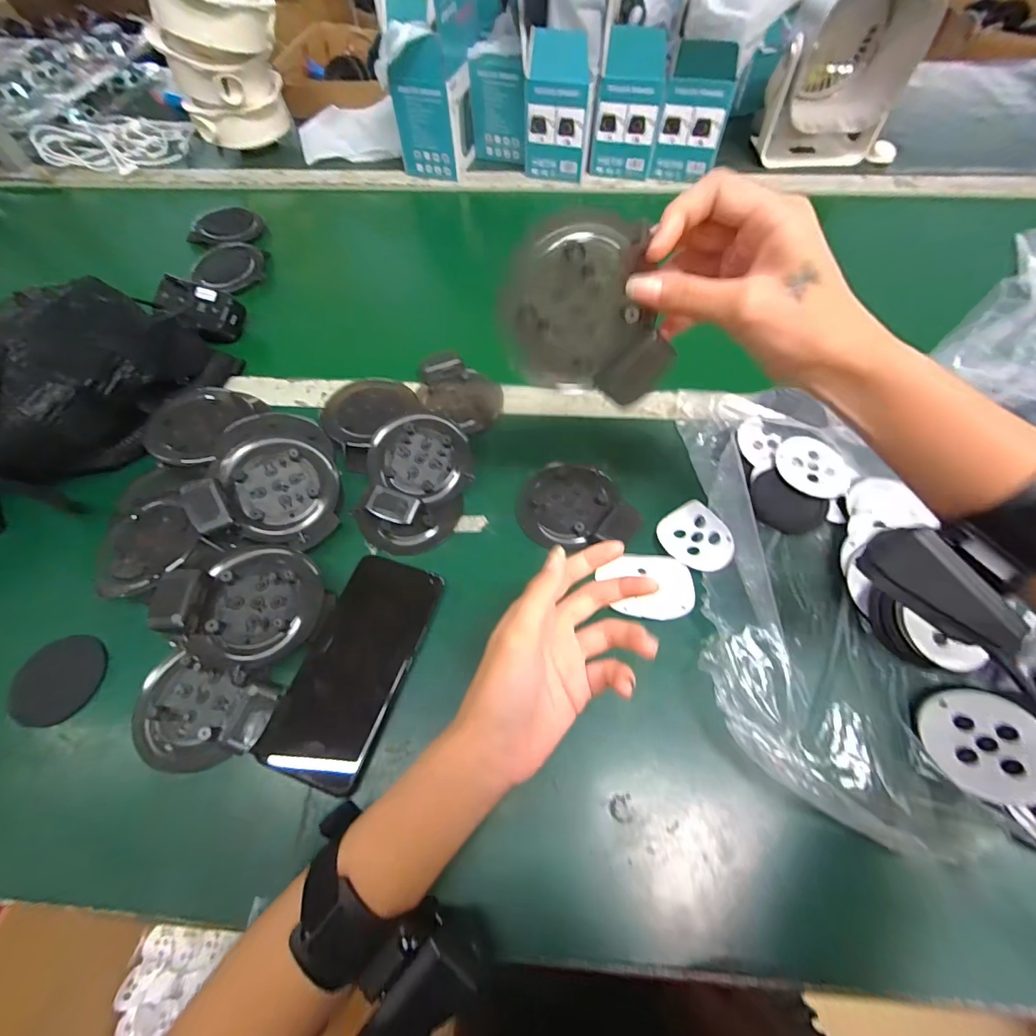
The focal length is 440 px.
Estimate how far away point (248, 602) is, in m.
0.297
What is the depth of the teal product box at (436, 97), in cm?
61.7
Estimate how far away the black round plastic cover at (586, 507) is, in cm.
37.3
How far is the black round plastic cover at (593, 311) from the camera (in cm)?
24.5
